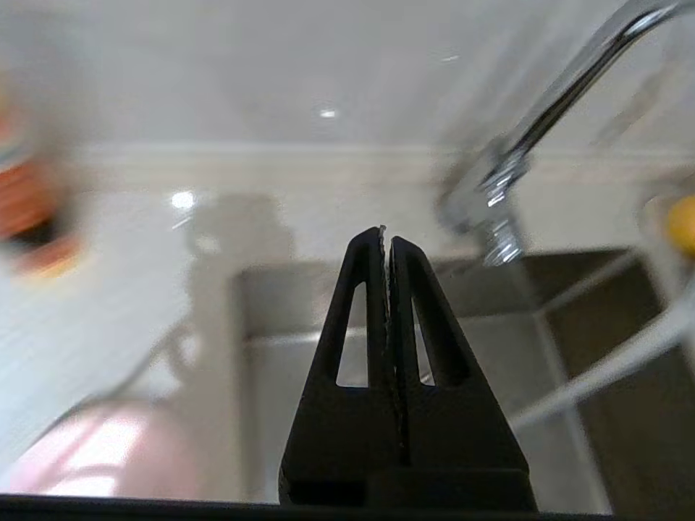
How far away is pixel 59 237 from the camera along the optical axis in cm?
39.1

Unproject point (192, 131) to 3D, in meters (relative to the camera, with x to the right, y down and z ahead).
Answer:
(-0.150, -0.124, 0.451)

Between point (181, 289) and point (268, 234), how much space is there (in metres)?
0.098

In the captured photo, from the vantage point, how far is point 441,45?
1.356ft

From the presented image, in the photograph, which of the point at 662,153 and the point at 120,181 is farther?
the point at 662,153

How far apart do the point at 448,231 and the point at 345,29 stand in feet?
0.777

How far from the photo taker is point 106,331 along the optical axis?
385mm

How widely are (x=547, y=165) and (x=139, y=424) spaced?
0.527 m

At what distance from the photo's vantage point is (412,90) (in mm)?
454

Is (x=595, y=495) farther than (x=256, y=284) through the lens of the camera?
Yes

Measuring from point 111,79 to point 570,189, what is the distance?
20.77 inches

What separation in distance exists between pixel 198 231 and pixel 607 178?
517 mm

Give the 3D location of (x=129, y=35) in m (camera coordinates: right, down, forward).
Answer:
(-0.168, -0.173, 0.359)

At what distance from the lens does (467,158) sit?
544 mm

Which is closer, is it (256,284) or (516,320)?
(256,284)

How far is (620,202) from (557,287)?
13.5 centimetres

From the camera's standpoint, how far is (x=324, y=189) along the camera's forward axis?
1.652 feet

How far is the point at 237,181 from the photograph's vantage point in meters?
0.479

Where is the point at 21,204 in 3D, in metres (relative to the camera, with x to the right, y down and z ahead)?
(-0.240, -0.041, 0.338)

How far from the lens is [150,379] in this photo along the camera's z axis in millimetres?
377

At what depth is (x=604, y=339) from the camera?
25.77 inches
